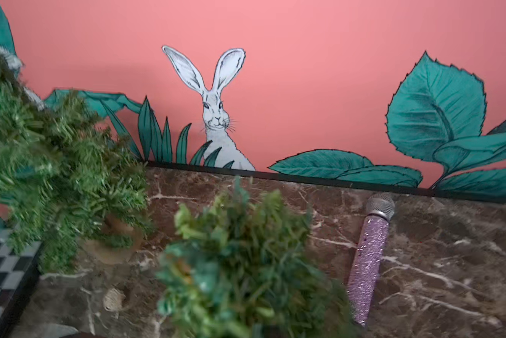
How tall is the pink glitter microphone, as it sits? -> 0.047 m
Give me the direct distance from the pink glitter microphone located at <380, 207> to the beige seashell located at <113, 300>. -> 0.521 m
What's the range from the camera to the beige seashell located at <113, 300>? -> 0.465 m
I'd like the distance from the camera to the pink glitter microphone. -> 0.488 m
